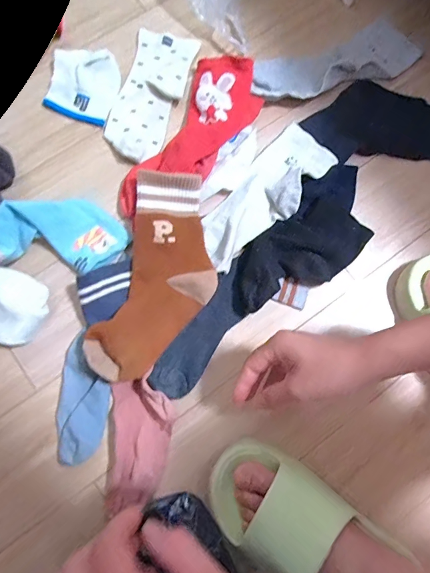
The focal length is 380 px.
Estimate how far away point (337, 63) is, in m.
0.531
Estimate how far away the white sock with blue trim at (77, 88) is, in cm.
52.3
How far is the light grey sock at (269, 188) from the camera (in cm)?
48.5
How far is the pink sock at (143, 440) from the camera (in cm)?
43.5
